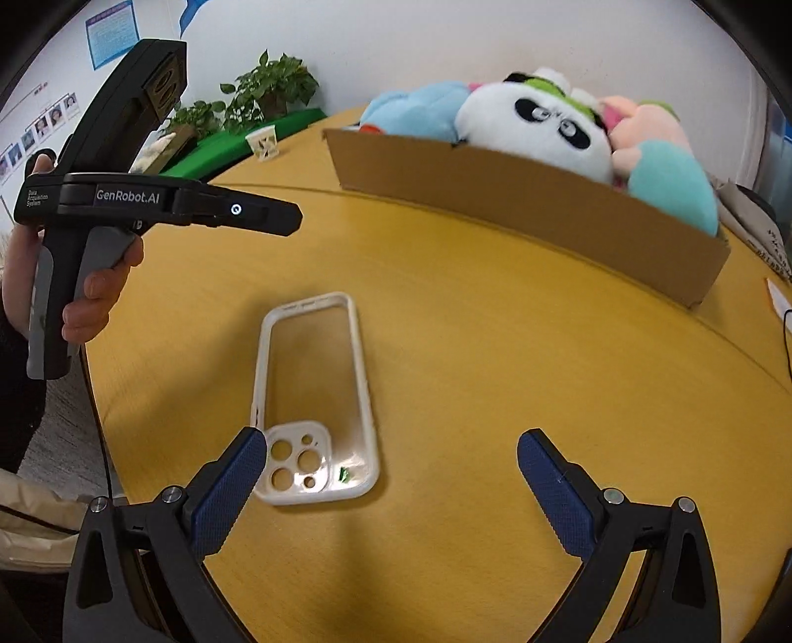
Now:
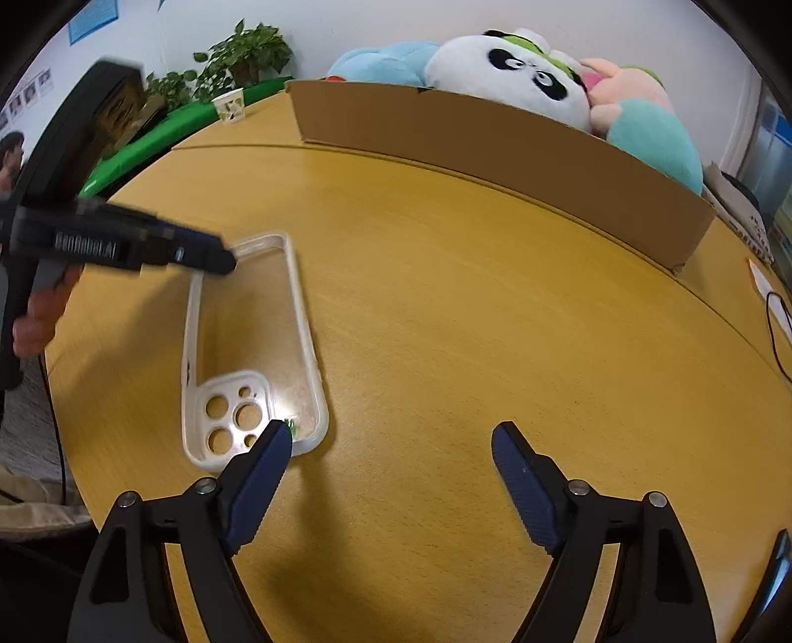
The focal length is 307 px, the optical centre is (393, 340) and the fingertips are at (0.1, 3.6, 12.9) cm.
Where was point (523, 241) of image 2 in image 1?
[549, 292]
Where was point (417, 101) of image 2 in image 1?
[450, 156]
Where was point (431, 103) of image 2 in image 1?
[464, 158]
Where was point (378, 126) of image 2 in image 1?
[414, 178]
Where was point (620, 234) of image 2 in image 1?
[640, 277]
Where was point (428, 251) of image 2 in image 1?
[465, 306]
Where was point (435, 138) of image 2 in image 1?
[468, 191]
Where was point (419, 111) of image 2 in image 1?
[452, 165]
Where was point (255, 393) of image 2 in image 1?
[316, 441]
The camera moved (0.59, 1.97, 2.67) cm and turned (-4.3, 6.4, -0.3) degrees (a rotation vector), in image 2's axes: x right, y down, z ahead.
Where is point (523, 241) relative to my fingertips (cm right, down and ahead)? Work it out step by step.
Same point in image 1: (549, 292)
Lens distortion: too large to triangulate
Depth by eye ≈ 19.6 cm
Right of the camera ≈ 9.3 cm
Down from the camera ≈ -7.1 cm
From the fingertips = (right, down, depth) - fingertips = (9.3, -7.1, 19.6) - (0.1, 3.6, 12.9) = (9.2, -10.7, 6.7) cm
Would closing now pinch that exact spot? no
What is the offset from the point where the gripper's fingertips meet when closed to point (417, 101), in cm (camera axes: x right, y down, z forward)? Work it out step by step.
Same point in image 1: (450, 156)
Lens distortion: too large to triangulate
Depth by eye ≈ 19.8 cm
Right of the camera ≈ 2.0 cm
Down from the camera ≈ -20.0 cm
From the fingertips = (right, down, depth) - fingertips = (2.0, -20.0, 19.8) - (0.1, 3.6, 12.9) = (1.9, -23.6, 6.9) cm
Would closing now pinch that exact spot? no
